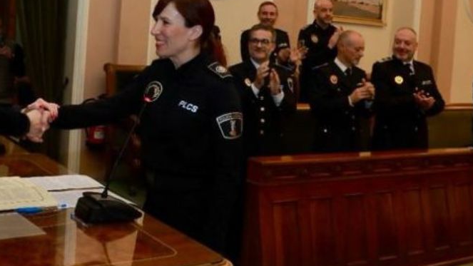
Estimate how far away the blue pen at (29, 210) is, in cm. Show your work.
Edge pixels: (15, 210), (46, 210)
Real span parallel to the image plane ≈ 9.6 cm
Span in pixels = 46 - 15 = 31 px
Focal length ≈ 680 px
Distance from the camera = focal length × real span / span in pixels = 680 × 9.6 / 31 = 210.6 cm
